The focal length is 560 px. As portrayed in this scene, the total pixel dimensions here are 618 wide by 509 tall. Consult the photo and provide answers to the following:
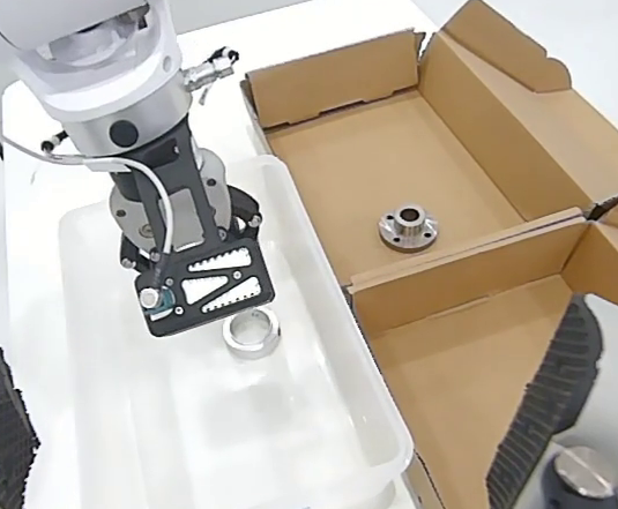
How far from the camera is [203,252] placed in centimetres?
28.7

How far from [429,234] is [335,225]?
0.306 ft

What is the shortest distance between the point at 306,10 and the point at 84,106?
63.1 centimetres

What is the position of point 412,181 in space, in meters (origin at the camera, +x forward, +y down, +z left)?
(0.601, -0.076, -0.104)

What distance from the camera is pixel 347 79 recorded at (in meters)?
0.67

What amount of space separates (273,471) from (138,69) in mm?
290

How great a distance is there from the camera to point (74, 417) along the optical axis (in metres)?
0.34

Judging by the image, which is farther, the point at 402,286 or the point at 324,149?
the point at 324,149

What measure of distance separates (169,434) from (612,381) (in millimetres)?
412

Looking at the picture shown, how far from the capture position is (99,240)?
19.63 inches

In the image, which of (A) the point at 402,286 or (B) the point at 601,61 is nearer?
(A) the point at 402,286

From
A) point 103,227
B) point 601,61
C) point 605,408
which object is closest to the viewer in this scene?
point 605,408

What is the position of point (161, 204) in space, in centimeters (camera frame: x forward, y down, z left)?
(32.3, -2.8, 8.7)

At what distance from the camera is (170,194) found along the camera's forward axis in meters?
0.32

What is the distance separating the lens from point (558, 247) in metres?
0.48

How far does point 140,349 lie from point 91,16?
0.30 meters

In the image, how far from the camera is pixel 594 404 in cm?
7.7

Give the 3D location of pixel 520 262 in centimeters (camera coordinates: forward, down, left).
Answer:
(47.8, 0.7, -17.6)

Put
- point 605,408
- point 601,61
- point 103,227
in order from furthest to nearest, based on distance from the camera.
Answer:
point 601,61 > point 103,227 > point 605,408

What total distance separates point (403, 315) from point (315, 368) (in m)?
0.09

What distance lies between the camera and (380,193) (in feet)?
1.95

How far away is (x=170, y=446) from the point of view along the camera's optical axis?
1.410 ft

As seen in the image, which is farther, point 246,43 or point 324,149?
point 246,43
